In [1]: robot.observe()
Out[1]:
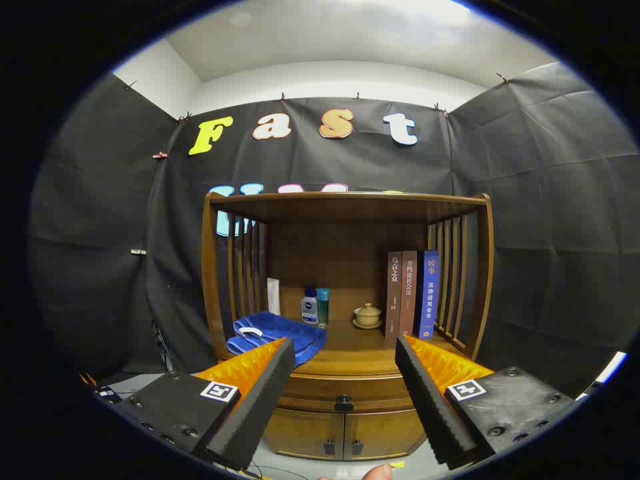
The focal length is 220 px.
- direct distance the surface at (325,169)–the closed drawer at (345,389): 1.076 meters
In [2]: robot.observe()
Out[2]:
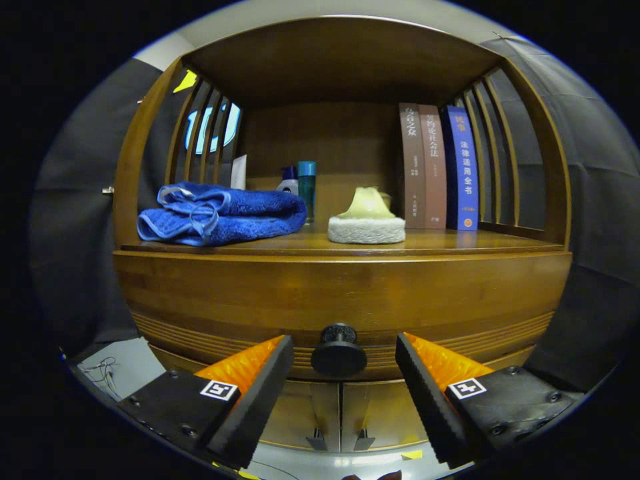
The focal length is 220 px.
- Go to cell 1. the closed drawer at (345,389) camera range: 0.326 meters
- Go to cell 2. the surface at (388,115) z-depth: 0.449 meters
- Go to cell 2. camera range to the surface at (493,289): 0.139 meters
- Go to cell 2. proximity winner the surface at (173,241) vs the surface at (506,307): The surface at (506,307)
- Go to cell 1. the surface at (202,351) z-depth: 1.089 meters
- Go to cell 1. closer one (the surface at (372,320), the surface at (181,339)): The surface at (372,320)
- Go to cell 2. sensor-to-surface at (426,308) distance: 0.149 meters
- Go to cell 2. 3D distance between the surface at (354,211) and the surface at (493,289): 0.150 meters
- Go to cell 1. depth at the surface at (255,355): 0.111 meters
